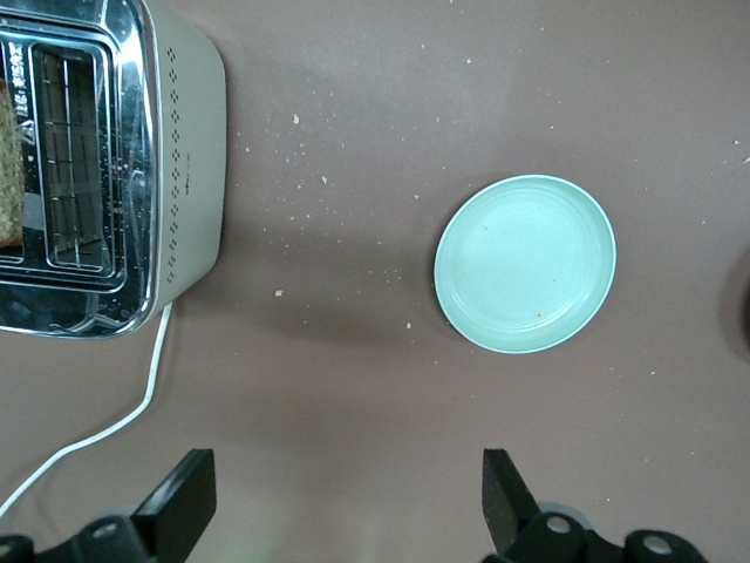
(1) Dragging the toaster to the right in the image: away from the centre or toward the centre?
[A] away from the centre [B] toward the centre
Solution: B
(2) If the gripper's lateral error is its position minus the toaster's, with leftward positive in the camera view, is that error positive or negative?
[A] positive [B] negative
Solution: B
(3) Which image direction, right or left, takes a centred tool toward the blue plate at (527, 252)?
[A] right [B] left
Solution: A
